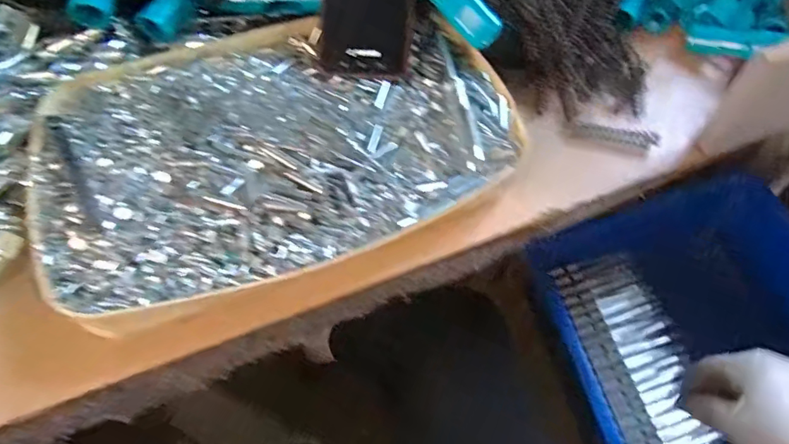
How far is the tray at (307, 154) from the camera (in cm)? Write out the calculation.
Endpoints: (28, 236), (512, 98)
Physical span ≈ 39.0 cm
Apparent span = √((512 − 28)² + (236 − 98)²) = 503 px
Focal length ≈ 500 px
Depth = focal length × physical span / apparent span = 500 × 39.0 / 503 = 38.8 cm
